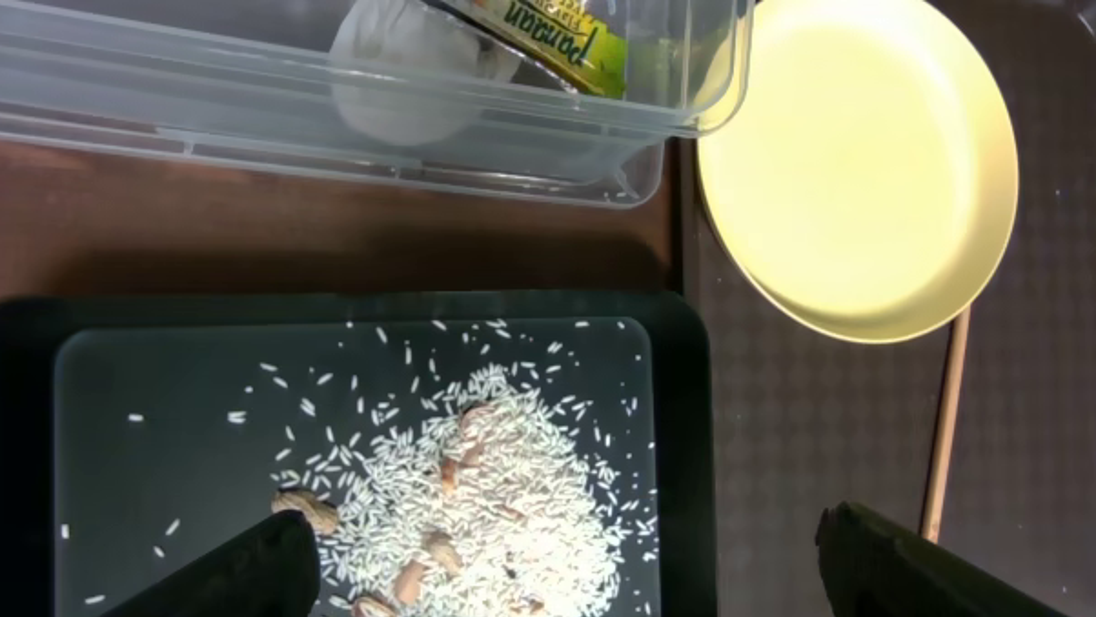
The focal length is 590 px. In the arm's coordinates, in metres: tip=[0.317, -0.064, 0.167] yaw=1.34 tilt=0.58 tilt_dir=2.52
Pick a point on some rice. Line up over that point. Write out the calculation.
Rice: pixel (477, 492)
Where the gripper would land: (465, 430)
Offset right in the picture ≈ 0.006 m
Offset up in the picture ≈ -0.027 m
Picture right, in the arm's axes = (cos(yaw), sin(yaw)) = (cos(1.34), sin(1.34)) = (0.229, 0.973)
Picture up, in the arm's axes = (-sin(yaw), cos(yaw)) = (-0.973, 0.229)
Move = offset right · picture right + offset up · picture up = 0.006 · (0.229, 0.973) + (-0.027) · (-0.973, 0.229) = (0.028, 0.000) m
New position = tip + move = (0.317, -0.064) + (0.028, 0.000) = (0.345, -0.064) m
Distance to move = √(0.028² + 0.000²) = 0.028 m
Lined up before moving (within 0.02 m)? 0.028 ≥ 0.02, so no
